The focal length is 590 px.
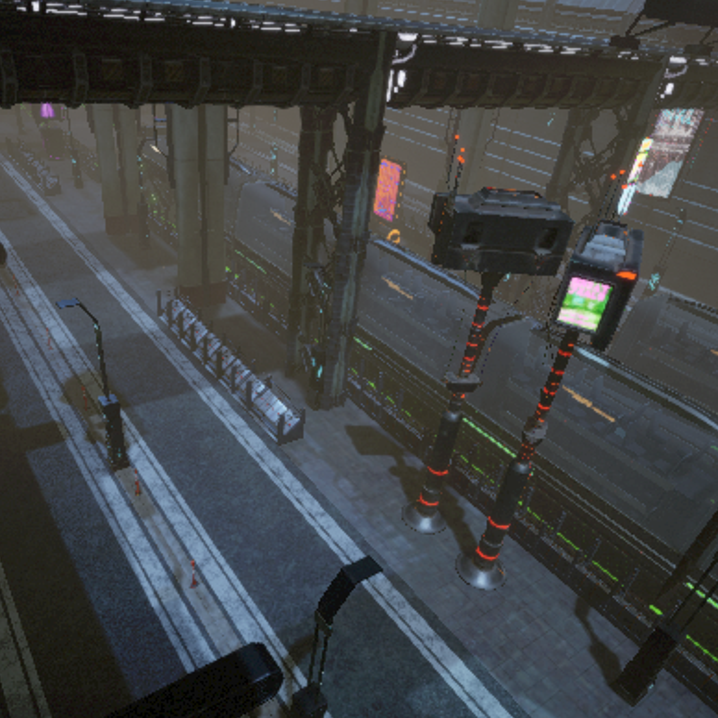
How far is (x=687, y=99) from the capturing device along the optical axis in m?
26.9

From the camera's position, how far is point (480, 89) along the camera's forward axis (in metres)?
19.5

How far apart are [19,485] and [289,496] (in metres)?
8.07

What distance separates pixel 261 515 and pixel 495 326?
31.8ft

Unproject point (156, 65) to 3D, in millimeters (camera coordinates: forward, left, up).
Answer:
(13388, 4357, 6118)

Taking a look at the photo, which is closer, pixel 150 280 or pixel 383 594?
pixel 383 594

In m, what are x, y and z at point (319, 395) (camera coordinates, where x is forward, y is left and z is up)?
(21.98, 1.52, -1.46)

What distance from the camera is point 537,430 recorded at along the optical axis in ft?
45.5

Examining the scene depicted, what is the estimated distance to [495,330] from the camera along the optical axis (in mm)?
19317

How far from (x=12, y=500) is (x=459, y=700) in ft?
43.9

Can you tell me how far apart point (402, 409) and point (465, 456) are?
4341 millimetres

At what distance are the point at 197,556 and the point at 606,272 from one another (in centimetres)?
1198

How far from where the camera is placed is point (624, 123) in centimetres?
2574

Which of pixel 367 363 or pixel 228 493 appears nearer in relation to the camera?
pixel 228 493

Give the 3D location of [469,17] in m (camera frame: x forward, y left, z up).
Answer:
(47.87, -7.87, 24.47)

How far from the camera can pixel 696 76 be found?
1021 inches

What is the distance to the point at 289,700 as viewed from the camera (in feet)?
40.1

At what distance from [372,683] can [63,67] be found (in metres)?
14.6

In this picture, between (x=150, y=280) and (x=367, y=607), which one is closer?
(x=367, y=607)

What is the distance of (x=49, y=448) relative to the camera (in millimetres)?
18387

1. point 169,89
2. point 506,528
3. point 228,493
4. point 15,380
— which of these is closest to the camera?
point 169,89

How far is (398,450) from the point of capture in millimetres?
20780

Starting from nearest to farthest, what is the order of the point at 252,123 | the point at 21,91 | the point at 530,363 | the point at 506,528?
the point at 21,91, the point at 506,528, the point at 530,363, the point at 252,123
